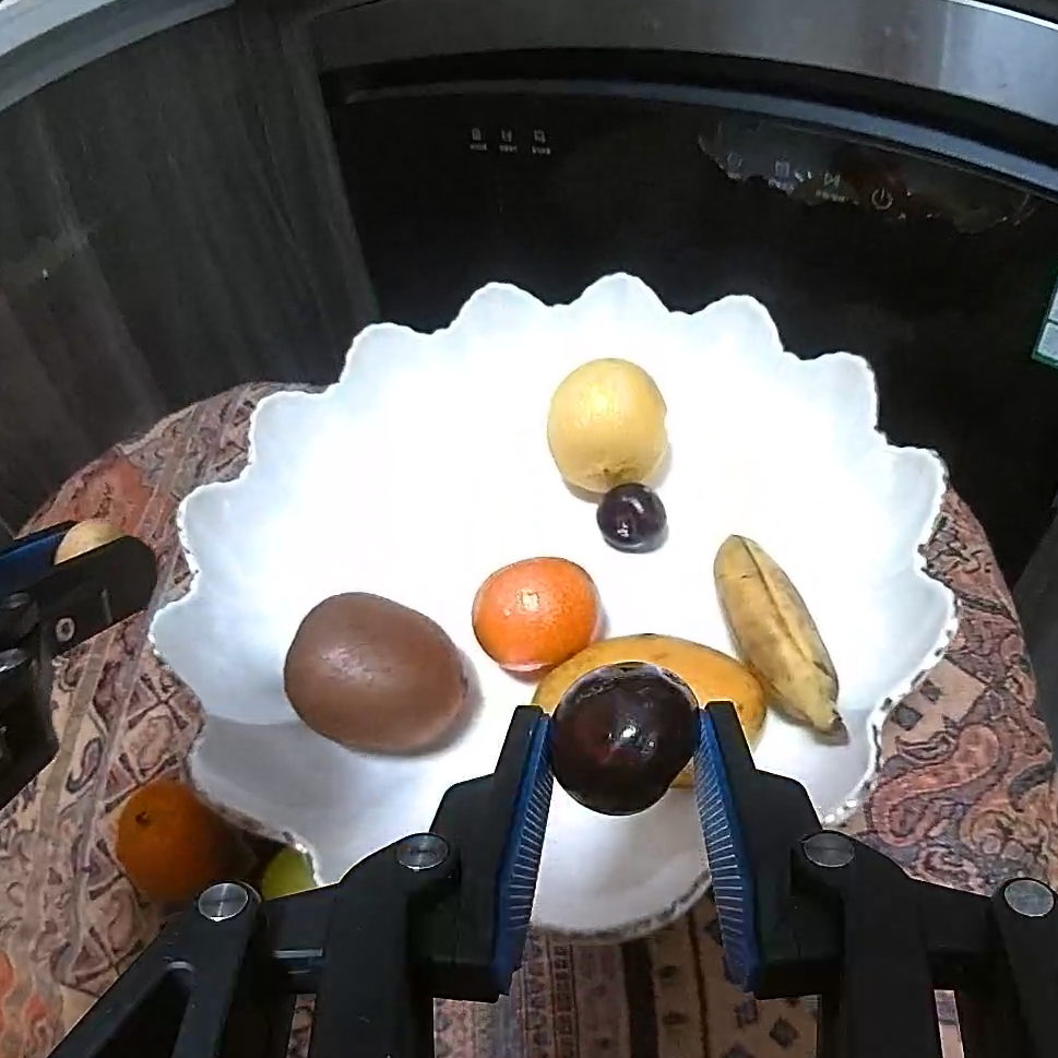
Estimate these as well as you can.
Prompt: Which is longer in reality, the dark glossy round fruit seen at (x=626, y=723) or the yellow round fruit seen at (x=608, y=407)?
Response: The yellow round fruit

Prompt: vertically in the picture, does the dark glossy round fruit seen at (x=626, y=723) go down or up to reach the white scalloped bowl seen at (x=402, y=482)?
Response: Up

Prompt: Horizontal position check: is the yellow round fruit seen at (x=608, y=407) right or left of the white scalloped bowl seen at (x=402, y=482) in the image?
Response: Right

Prompt: In relation to the dark glossy round fruit seen at (x=626, y=723), is the white scalloped bowl seen at (x=402, y=482) right or left in the image?
Response: Left

Prompt: relative to the dark glossy round fruit seen at (x=626, y=723), is the yellow round fruit seen at (x=608, y=407) down or up in the photo
Response: Up

Prompt: does moving the yellow round fruit seen at (x=608, y=407) to the dark glossy round fruit seen at (x=626, y=723) mean bringing it closer to the camera or farther from the camera?
Response: Closer

Prompt: In camera depth, does carrying the dark glossy round fruit seen at (x=626, y=723) to the white scalloped bowl seen at (x=402, y=482) take it farther from the lens or closer to the lens?
Response: Farther

